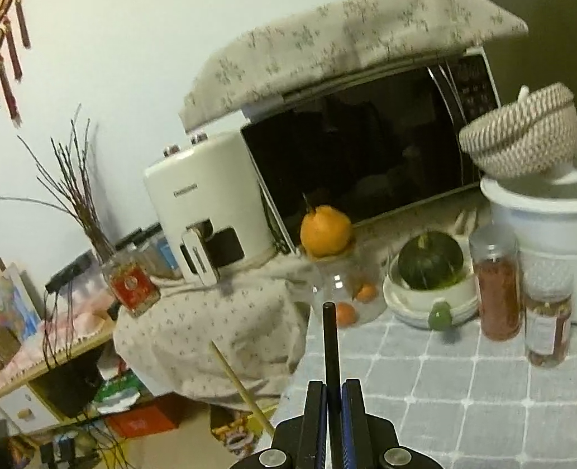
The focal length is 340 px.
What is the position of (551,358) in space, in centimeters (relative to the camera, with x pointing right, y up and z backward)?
(29.6, -12.8, -28.6)

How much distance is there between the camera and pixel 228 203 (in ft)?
2.207

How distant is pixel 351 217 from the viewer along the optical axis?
23.47 inches

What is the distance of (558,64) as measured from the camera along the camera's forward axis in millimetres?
471

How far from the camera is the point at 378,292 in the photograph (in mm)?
558

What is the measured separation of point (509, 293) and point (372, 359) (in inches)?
8.25

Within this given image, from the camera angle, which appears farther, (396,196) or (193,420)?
(193,420)

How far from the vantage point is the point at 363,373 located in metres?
0.430

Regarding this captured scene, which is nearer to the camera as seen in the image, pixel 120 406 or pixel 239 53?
pixel 239 53

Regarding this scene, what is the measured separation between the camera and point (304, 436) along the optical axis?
0.259 ft

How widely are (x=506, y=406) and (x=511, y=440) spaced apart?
46 mm

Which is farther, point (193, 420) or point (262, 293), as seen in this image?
point (193, 420)

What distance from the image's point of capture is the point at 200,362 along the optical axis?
0.699 metres

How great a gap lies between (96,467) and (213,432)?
67.8cm

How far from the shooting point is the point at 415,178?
56.5cm

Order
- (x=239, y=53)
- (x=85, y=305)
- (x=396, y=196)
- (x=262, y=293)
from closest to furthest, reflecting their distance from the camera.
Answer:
(x=239, y=53) → (x=396, y=196) → (x=262, y=293) → (x=85, y=305)

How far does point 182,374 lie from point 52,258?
2.281 feet

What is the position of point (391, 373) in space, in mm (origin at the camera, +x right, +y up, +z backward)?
(133, -180, -409)

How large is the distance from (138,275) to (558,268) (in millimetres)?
799

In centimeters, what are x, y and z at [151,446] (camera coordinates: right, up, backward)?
(-47.2, -64.7, -89.1)

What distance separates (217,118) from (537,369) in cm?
55.8

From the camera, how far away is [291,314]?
65.0cm

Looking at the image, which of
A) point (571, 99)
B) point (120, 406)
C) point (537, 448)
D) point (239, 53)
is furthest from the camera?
point (120, 406)
